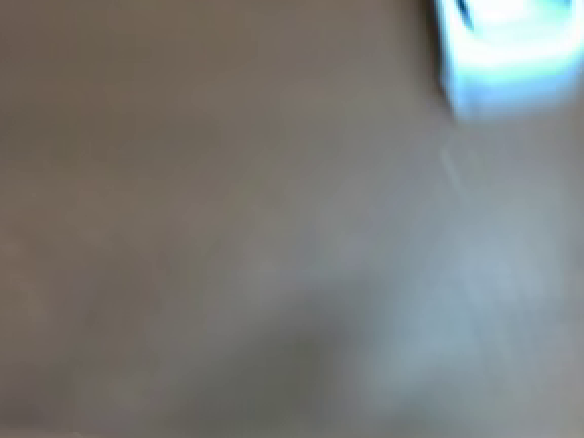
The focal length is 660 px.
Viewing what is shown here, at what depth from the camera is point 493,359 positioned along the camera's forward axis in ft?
1.35

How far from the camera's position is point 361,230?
0.44m

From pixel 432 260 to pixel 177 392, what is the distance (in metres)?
0.18

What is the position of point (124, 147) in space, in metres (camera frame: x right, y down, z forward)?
(-0.108, -0.047, 0.472)

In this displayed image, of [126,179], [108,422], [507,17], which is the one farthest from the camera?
[126,179]

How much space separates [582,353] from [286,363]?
19.4 centimetres

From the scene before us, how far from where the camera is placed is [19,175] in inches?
18.72

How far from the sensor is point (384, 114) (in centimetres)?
45.7

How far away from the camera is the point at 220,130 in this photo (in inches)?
18.40

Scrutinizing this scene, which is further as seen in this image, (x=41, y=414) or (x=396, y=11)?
(x=396, y=11)

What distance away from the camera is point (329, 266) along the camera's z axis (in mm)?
438

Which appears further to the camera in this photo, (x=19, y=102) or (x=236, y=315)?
(x=19, y=102)

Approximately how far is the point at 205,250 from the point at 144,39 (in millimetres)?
156

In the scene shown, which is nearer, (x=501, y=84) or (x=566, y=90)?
(x=501, y=84)

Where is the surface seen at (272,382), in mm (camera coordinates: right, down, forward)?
(-11, 104, 425)

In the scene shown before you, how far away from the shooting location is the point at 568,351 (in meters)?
0.41

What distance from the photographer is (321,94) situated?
465 millimetres

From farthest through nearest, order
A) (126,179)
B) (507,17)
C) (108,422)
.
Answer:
(126,179) > (108,422) > (507,17)

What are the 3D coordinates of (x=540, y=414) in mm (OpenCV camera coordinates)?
(159, 127, 399)

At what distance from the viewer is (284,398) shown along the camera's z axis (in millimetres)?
422

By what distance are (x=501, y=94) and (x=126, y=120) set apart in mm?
256

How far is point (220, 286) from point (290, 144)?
106 millimetres

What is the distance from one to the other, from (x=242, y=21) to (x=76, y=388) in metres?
0.27
